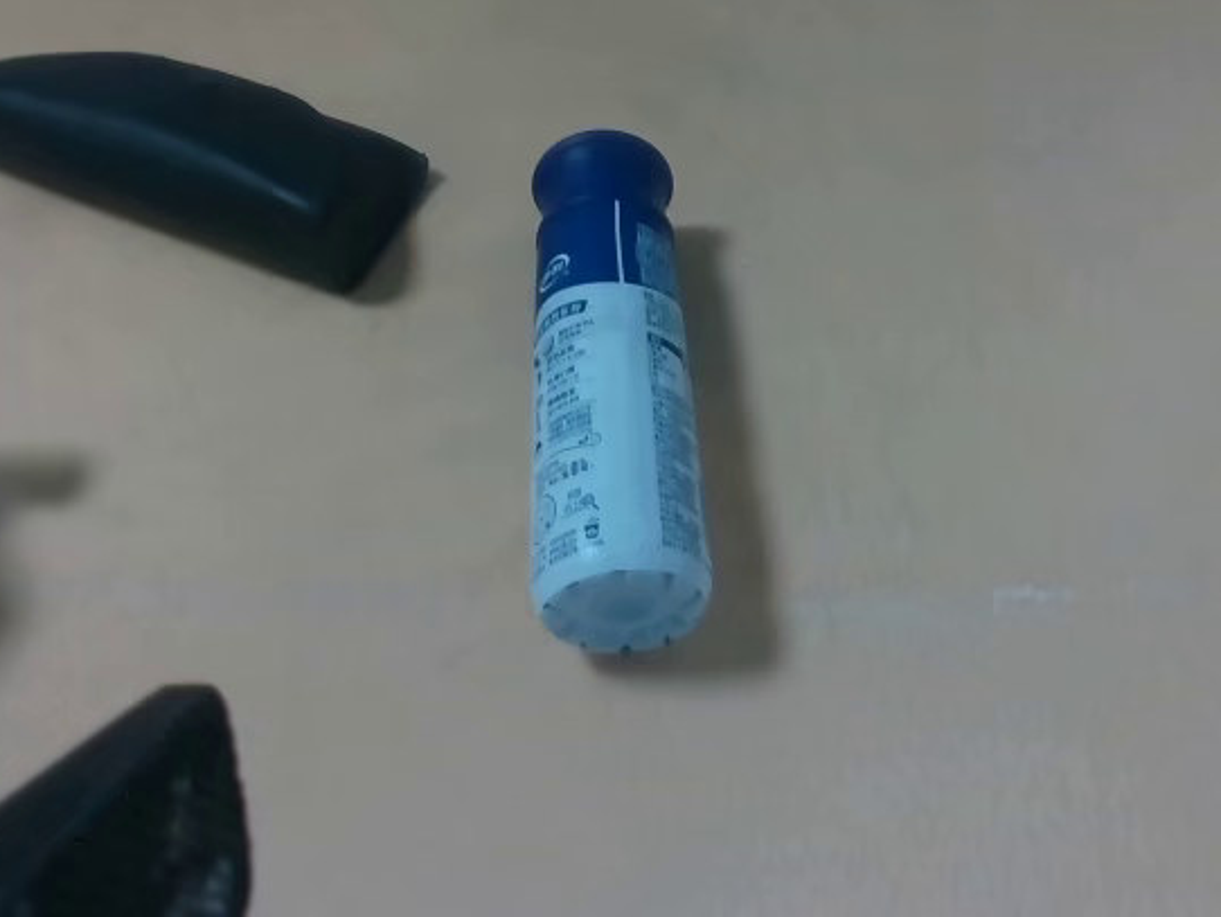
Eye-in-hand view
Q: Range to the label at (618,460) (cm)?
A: about 37.8 centimeters
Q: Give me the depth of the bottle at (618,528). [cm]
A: about 36.5 centimeters
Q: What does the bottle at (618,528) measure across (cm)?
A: about 4.6 centimeters
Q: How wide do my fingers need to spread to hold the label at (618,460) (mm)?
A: about 46 millimeters
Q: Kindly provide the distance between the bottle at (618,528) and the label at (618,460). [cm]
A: about 2.2 centimeters
